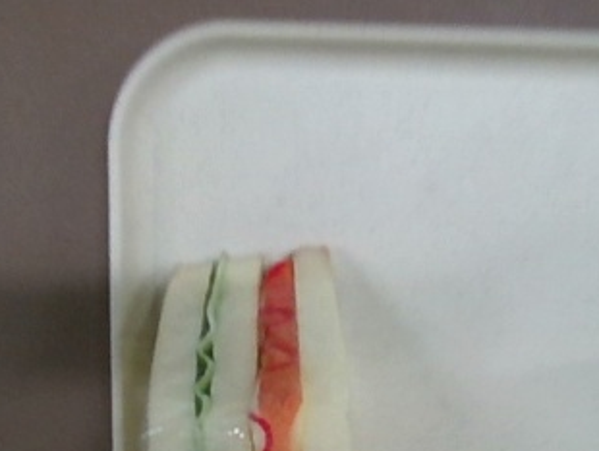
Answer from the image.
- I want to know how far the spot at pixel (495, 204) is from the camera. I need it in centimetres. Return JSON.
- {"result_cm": 22.4}
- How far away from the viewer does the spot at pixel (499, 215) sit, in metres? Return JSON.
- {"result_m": 0.224}
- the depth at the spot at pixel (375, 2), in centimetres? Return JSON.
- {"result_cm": 22.6}
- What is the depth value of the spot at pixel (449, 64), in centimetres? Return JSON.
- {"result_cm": 22.4}
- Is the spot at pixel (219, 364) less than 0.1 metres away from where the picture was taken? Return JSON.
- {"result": false}
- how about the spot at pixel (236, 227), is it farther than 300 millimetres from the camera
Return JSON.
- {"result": false}
